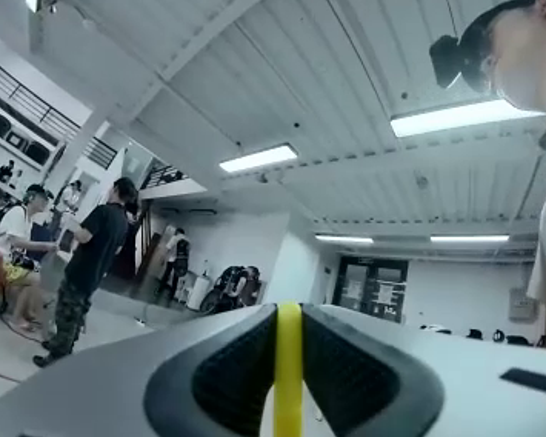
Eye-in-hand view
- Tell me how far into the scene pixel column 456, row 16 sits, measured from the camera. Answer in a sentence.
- By my estimate, pixel column 456, row 16 is 0.88m from the camera.
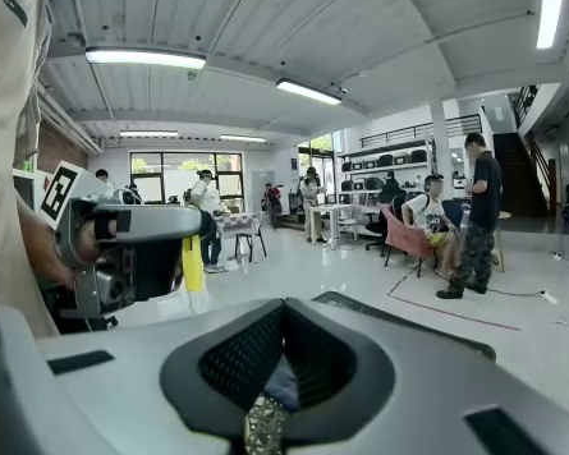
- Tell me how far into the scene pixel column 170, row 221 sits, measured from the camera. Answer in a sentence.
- By my estimate, pixel column 170, row 221 is 0.15m from the camera.
